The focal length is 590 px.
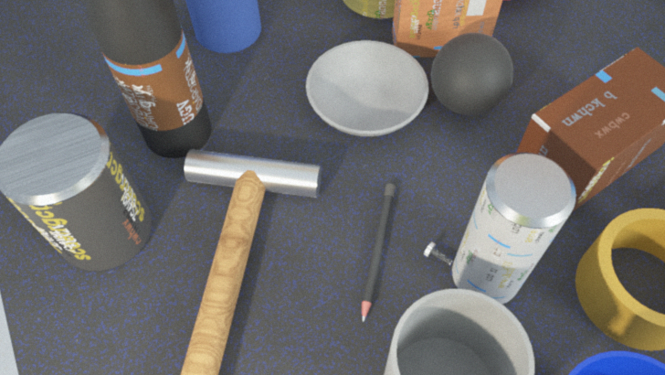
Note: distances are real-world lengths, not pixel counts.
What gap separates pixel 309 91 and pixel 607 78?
0.25 metres

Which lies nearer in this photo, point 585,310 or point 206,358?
point 206,358

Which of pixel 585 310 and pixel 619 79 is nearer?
pixel 585 310

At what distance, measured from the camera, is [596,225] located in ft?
1.58

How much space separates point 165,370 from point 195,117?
203 mm

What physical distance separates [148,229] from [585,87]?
366 millimetres

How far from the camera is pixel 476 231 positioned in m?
0.38

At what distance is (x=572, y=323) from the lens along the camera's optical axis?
1.434 ft

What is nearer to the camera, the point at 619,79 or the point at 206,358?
the point at 206,358

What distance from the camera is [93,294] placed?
0.46 metres

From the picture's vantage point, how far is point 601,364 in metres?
0.35

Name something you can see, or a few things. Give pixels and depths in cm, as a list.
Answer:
- pen [377, 249]: 46.4 cm
- ball [471, 73]: 48.8 cm
- can [512, 224]: 33.9 cm
- hammer [227, 268]: 43.8 cm

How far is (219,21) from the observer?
55.5 centimetres

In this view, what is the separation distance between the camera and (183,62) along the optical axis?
450mm

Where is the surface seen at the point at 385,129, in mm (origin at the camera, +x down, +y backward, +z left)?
(-49, -502, -45)

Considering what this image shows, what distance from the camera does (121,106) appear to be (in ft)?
1.82

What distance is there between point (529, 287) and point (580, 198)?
84mm

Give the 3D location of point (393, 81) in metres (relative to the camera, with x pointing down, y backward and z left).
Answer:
(-0.099, -0.558, -0.057)
